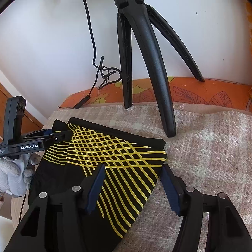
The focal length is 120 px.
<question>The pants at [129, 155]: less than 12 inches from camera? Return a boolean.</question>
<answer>true</answer>
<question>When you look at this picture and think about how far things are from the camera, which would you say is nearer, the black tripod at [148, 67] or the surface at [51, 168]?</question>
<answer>the black tripod at [148, 67]</answer>
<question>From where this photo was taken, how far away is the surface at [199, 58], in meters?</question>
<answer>0.153 meters</answer>
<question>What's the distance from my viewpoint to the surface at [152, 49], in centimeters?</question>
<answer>9.5 centimeters</answer>
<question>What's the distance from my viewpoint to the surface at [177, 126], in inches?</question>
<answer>5.4 inches</answer>
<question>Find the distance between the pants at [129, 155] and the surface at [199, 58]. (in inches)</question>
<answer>7.6 inches</answer>
